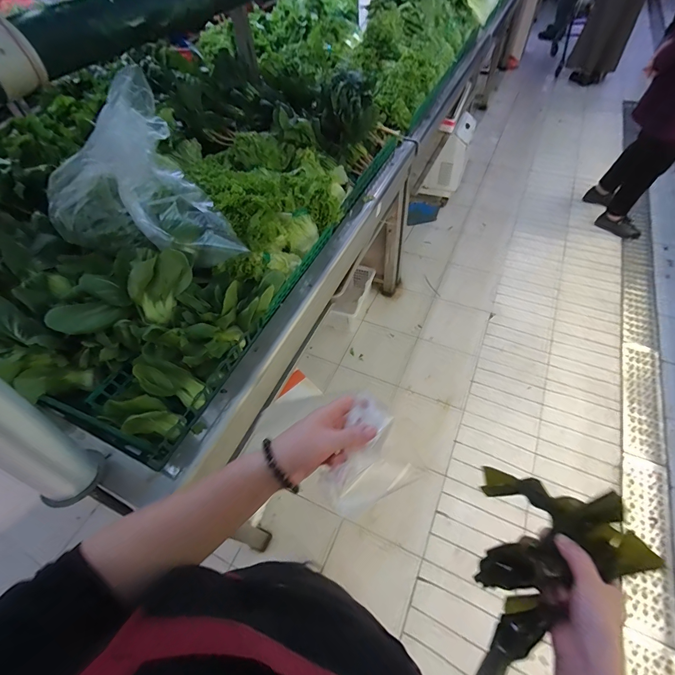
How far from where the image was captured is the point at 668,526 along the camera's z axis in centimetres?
113.3

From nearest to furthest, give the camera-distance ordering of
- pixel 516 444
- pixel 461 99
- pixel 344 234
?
1. pixel 344 234
2. pixel 516 444
3. pixel 461 99

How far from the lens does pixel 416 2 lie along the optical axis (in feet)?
4.328

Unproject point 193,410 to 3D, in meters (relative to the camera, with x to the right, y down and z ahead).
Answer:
(-0.269, 0.136, 0.647)

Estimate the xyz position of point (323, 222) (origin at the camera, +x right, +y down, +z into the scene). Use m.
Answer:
(-0.037, -0.294, 0.889)

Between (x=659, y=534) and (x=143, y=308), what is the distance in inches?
64.33

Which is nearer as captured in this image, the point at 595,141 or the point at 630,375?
the point at 630,375

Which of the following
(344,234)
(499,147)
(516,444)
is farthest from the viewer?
(499,147)

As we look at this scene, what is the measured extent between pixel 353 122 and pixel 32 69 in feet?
2.268

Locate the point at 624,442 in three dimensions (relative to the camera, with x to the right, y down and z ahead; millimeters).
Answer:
(1067, 390, 1292)

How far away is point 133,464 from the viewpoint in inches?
23.62

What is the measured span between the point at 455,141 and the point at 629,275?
1062 mm

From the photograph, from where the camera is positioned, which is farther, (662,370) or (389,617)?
(662,370)

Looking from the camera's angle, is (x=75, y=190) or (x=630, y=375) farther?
(x=630, y=375)

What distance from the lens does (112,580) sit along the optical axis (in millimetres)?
290

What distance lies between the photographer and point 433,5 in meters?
1.305

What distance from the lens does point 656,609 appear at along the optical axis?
3.305ft

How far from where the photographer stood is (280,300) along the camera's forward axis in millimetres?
823

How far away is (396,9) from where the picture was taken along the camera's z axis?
4.353ft

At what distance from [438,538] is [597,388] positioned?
888 mm

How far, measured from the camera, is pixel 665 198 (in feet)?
5.759

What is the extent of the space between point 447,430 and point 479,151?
181.6 cm

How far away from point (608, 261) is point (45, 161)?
2194mm
